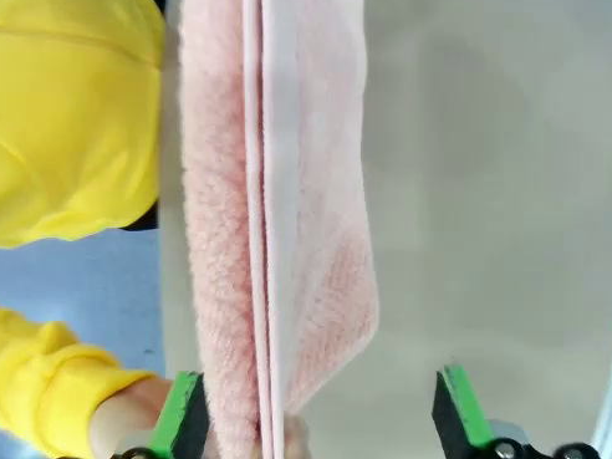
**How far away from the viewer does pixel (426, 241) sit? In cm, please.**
49.9

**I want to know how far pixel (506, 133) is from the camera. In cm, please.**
46.1

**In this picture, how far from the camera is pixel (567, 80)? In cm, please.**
43.3

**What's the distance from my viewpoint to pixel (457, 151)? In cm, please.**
47.9

